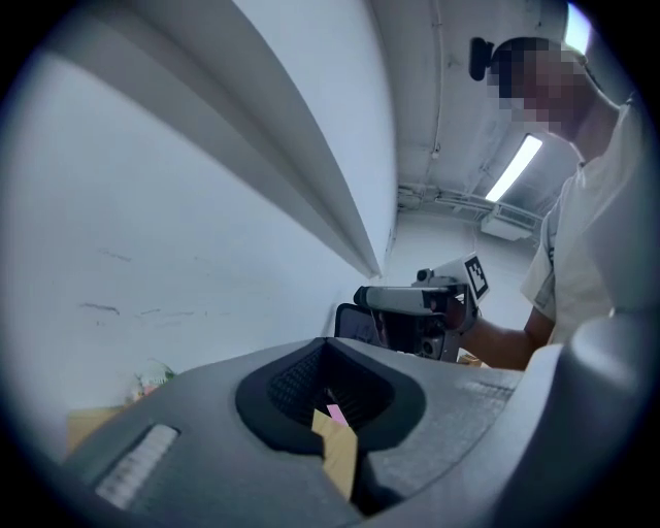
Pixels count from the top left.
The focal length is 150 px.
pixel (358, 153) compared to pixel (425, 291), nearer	Pixel (425, 291).
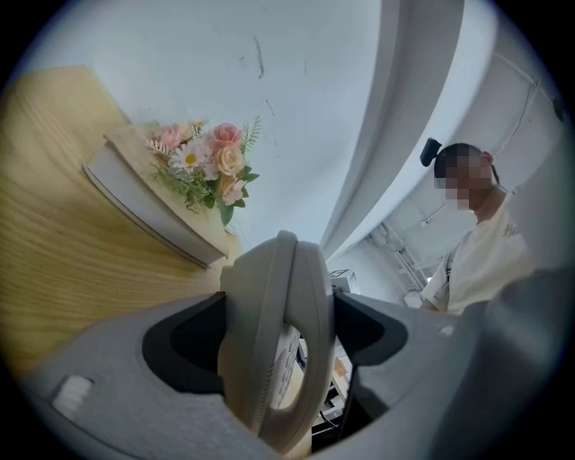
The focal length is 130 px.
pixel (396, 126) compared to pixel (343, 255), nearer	Pixel (396, 126).
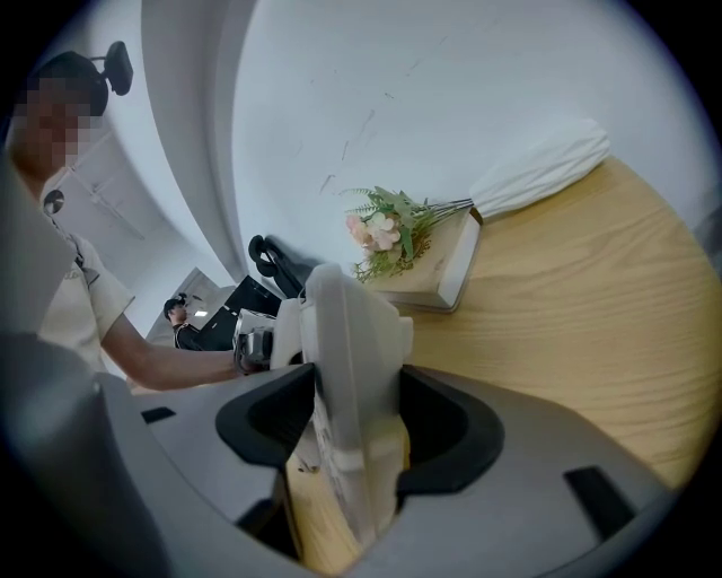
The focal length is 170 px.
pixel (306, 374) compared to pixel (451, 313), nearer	Pixel (306, 374).
